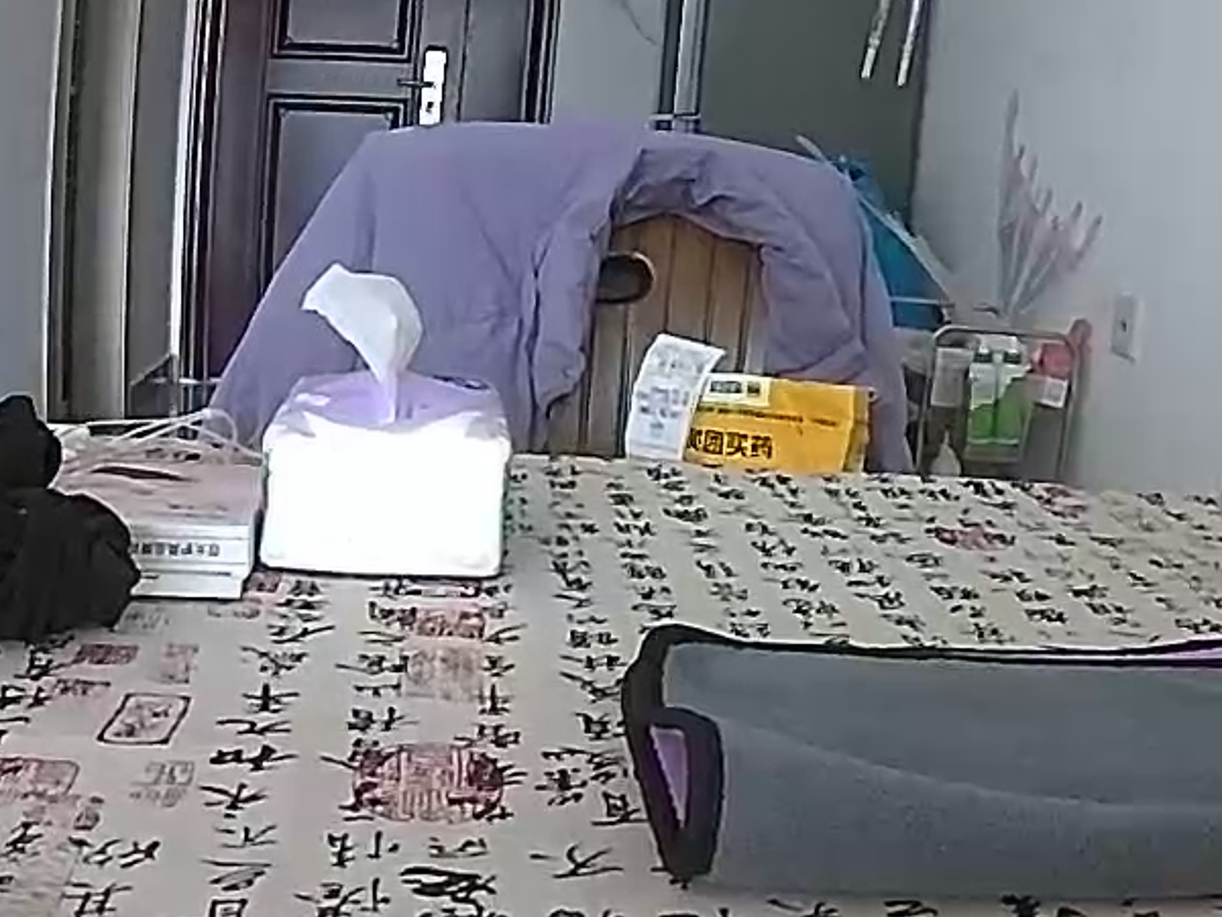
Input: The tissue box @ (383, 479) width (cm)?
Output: 10.0 cm
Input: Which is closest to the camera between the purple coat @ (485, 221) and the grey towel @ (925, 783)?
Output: the grey towel
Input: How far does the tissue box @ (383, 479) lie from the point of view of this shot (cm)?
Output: 61.5 cm
